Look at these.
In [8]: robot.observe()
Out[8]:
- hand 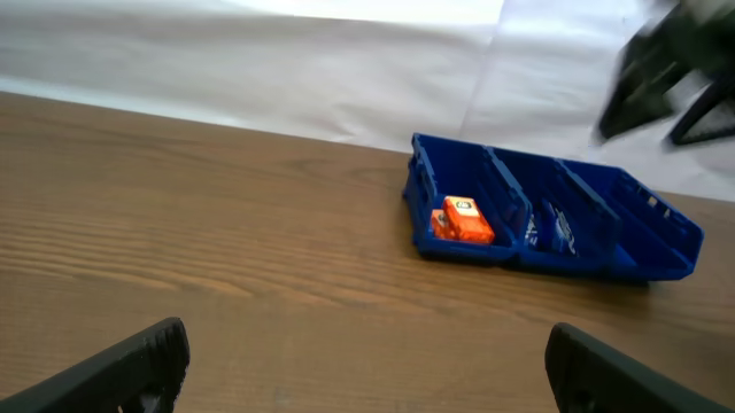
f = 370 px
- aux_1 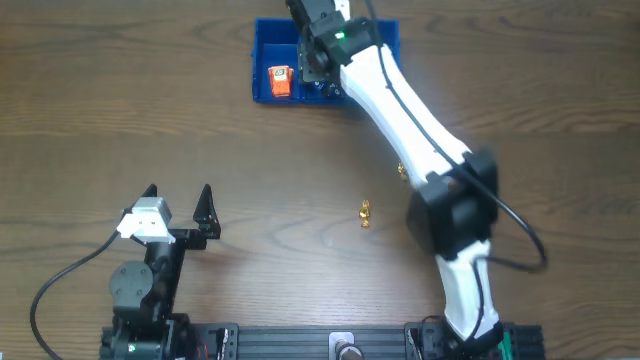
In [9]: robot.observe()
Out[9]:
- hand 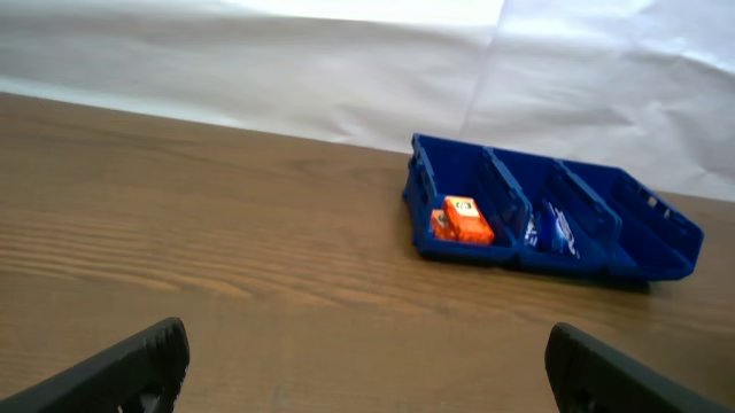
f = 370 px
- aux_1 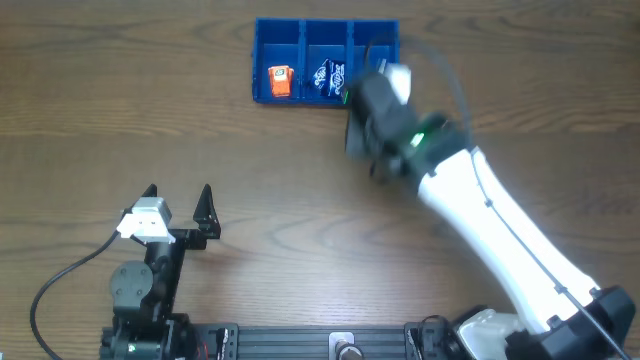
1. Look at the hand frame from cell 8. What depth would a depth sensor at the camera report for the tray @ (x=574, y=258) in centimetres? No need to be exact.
It's 39 cm away.
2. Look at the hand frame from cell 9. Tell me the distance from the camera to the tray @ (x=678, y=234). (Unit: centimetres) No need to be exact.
Looks like 40 cm.
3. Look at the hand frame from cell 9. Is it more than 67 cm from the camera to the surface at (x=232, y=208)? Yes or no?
No
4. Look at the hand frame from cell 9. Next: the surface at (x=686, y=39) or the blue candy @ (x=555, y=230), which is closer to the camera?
Should be the blue candy @ (x=555, y=230).
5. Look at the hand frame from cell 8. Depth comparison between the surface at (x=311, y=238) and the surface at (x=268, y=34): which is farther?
The surface at (x=268, y=34).
